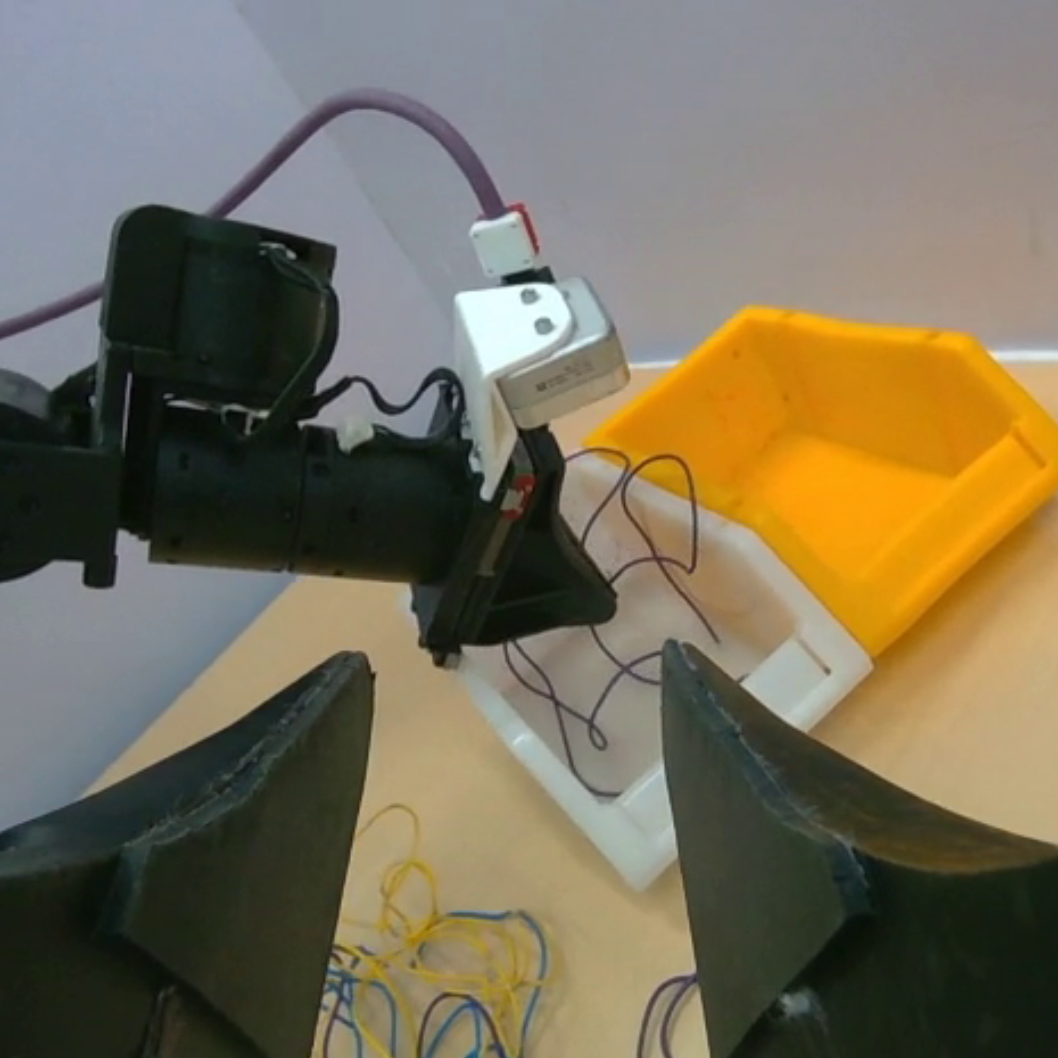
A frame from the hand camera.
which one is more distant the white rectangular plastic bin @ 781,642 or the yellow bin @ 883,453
the yellow bin

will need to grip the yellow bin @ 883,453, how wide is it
11.7 centimeters

